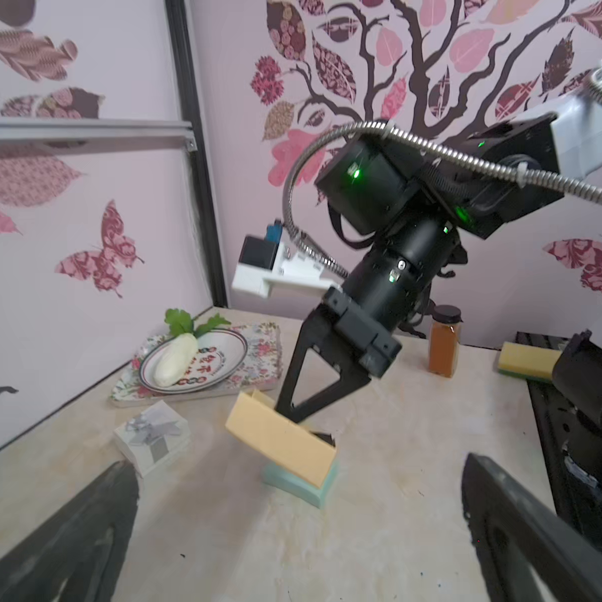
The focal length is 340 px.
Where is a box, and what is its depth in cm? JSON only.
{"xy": [153, 437], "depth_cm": 43.5}
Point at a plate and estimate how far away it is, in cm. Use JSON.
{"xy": [223, 345], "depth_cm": 69.0}
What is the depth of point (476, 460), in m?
0.09
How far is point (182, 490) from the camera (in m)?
0.41
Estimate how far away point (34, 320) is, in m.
0.56
